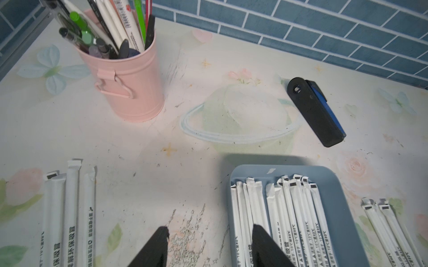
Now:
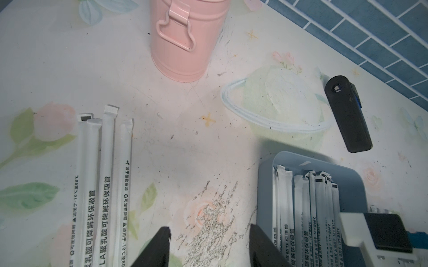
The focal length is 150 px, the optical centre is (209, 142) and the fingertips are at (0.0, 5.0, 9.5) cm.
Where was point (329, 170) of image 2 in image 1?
[301, 171]
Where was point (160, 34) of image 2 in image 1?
[101, 92]
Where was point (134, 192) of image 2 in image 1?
[99, 237]
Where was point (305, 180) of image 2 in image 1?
[277, 187]
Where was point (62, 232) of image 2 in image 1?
out of view
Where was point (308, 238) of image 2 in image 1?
[289, 249]
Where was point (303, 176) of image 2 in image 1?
[274, 183]
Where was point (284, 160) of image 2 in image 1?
[247, 173]
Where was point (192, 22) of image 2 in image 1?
[121, 77]
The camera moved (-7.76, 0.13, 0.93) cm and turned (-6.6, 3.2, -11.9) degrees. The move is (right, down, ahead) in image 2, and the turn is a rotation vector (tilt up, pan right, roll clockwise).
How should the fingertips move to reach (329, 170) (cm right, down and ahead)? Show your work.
In image 1: (301, 171)
Lens distortion: small
Without the rotation = (301, 171) rotated by (6.6, -3.2, 11.9) degrees = (282, 169)
Disparity in x = 282 - 329 = -47 px
Pixels from centre = 282 - 209 = 73 px
Depth = (focal length × move right - pixels from centre × move ahead) / disparity = (150 × (-7.76) - 73 × 0.93) / (-47) = (-1164 - 67.89) / (-47) = -1231.89 / (-47) = 26.2 cm
Right of the camera ≈ 21.0 cm
Down from the camera ≈ 4.5 cm
Offset = (right, down, depth) - fingertips = (21.0, 4.5, 26.2) - (0.0, 5.0, 9.5) = (21.0, -0.5, 16.7) cm
If I closed now, would that point be between the fingertips? no
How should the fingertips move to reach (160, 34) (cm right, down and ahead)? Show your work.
In image 1: (101, 92)
Lens distortion: small
Without the rotation = (101, 92) rotated by (6.6, -3.2, 11.9) degrees = (97, 45)
Disparity in x = 97 - 160 = -63 px
Pixels from centre = 97 - 209 = -112 px
Depth = (focal length × move right - pixels from centre × move ahead) / disparity = (150 × (-7.76) - (-112) × 0.93) / (-63) = (-1164 - (-104.16)) / (-63) = -1059.84 / (-63) = 16.8 cm
Right of the camera ≈ -5.5 cm
Down from the camera ≈ -11.4 cm
Offset = (right, down, depth) - fingertips = (-5.5, -11.4, 16.8) - (0.0, 5.0, 9.5) = (-5.5, -16.4, 7.3) cm
If I closed now, would that point be between the fingertips? no
